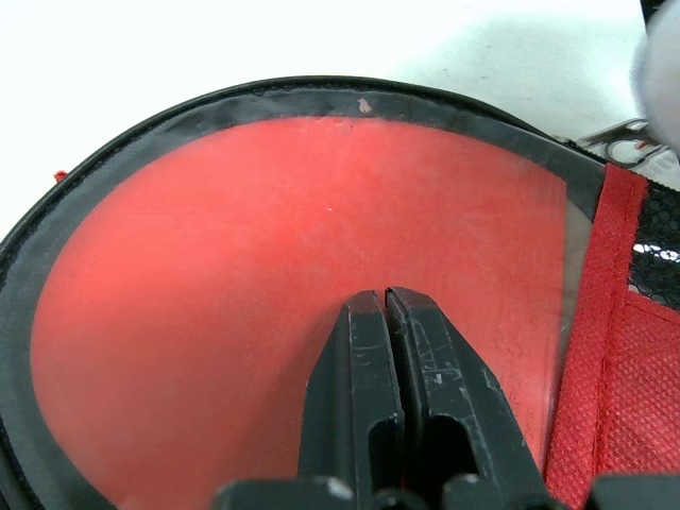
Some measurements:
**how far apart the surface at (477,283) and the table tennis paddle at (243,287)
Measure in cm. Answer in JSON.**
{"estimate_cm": 6.1}

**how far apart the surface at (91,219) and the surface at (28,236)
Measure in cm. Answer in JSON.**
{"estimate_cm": 1.7}

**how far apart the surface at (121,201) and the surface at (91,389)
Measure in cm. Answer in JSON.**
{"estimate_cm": 5.5}

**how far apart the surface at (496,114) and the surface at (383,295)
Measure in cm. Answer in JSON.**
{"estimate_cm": 8.6}

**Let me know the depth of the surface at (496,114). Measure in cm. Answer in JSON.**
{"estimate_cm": 14.8}

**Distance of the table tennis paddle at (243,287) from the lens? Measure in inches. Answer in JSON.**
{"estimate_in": 4.3}

